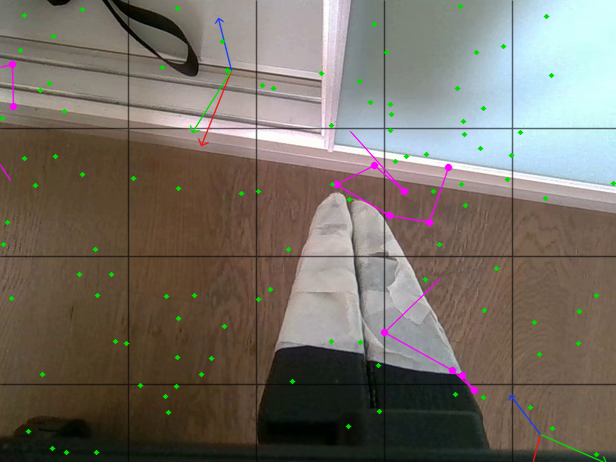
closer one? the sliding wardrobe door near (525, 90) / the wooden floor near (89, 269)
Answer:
the sliding wardrobe door
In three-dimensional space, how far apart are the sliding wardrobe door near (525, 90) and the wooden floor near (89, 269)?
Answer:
58.8cm
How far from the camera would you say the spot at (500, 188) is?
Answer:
57.5cm
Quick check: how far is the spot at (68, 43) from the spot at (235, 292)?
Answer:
40.8cm
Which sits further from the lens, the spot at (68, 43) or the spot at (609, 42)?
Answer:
the spot at (68, 43)
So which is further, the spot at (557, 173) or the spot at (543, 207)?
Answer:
the spot at (543, 207)
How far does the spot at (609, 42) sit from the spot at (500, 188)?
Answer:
35.6cm
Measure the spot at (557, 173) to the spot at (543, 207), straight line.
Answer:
12.5cm
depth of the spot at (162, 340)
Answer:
59.3cm
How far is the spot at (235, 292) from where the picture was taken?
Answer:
59.7cm
